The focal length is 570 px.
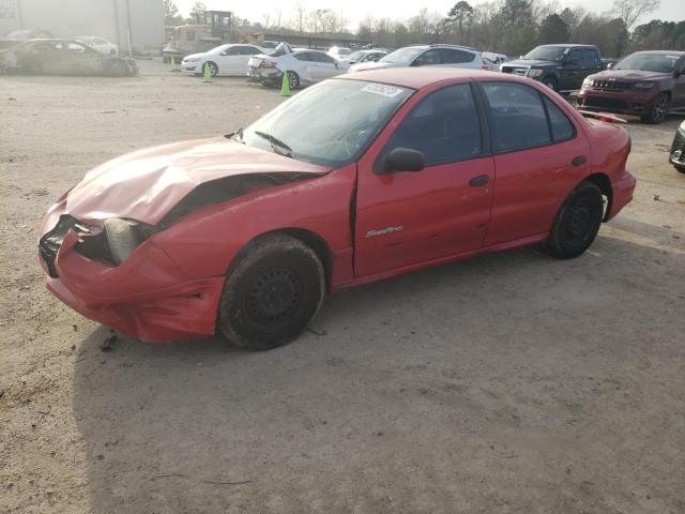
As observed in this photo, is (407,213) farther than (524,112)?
No

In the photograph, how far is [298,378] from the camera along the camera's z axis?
326 centimetres

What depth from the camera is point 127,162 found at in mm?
3955

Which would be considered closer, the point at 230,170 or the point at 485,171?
the point at 230,170

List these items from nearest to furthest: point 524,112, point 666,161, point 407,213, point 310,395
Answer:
point 310,395, point 407,213, point 524,112, point 666,161

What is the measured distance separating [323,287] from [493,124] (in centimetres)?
189

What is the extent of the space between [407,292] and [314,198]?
1371 mm

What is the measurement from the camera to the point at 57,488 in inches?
95.8

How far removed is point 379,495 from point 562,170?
3301mm

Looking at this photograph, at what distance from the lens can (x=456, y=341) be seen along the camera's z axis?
375 centimetres

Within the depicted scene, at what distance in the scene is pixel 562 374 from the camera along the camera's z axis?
3.42 metres

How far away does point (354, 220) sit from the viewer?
360 cm

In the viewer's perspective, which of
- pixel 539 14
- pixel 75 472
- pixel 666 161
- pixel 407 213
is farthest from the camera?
pixel 539 14

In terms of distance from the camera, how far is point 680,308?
4340mm

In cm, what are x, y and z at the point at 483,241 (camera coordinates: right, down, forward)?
(110, -12, 443)

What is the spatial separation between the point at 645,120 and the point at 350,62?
13.2 m

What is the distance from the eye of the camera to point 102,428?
2.79 metres

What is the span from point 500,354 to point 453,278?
124 cm

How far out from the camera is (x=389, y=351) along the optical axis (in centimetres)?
359

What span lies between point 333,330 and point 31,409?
1.81 meters

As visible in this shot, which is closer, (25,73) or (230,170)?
(230,170)

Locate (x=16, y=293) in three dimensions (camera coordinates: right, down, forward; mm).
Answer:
(-2332, 264, 4062)

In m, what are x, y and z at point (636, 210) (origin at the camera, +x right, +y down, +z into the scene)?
(3.55, -0.56, 6.85)
